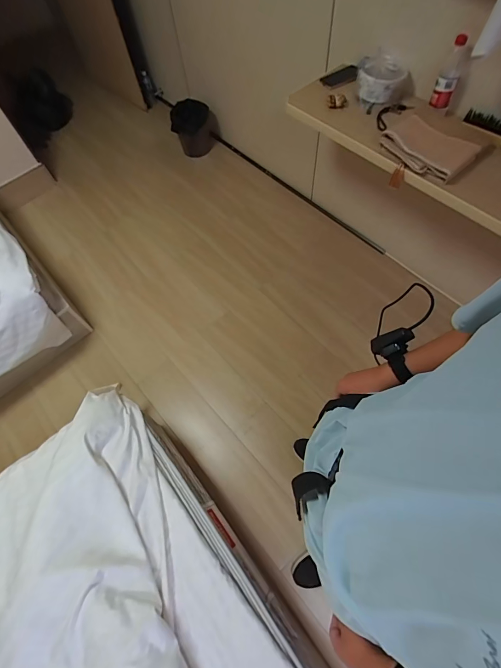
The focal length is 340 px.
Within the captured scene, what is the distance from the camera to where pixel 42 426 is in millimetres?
1538

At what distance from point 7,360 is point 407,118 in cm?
184.9

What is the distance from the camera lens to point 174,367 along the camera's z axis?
1.652 meters

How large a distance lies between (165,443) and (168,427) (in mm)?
372

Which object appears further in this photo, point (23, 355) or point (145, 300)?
point (145, 300)

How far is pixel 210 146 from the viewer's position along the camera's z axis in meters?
2.556

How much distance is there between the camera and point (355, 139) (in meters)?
1.242

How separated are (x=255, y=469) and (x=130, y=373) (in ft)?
2.432

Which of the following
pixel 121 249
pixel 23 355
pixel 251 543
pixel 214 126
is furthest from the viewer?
pixel 214 126

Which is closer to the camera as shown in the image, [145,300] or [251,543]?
[251,543]

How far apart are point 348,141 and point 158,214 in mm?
1342

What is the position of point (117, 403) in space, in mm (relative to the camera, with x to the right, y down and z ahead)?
(-438, 229, 1120)

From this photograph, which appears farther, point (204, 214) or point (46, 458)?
point (204, 214)

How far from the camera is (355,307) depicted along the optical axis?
6.069ft

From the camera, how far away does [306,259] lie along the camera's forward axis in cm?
199.7

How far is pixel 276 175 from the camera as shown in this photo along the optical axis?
8.072ft

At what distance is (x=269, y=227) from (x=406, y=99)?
3.159 feet

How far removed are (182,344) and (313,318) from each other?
70.1 centimetres

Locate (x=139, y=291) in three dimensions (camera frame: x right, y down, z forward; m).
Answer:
(-0.603, -0.227, 1.842)

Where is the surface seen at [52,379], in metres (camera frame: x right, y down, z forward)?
(-0.961, 0.222, 1.655)

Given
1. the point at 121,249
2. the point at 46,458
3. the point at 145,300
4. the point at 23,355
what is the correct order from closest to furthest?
the point at 46,458, the point at 23,355, the point at 145,300, the point at 121,249

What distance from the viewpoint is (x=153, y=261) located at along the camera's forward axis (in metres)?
1.970

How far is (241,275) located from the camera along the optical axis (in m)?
1.951
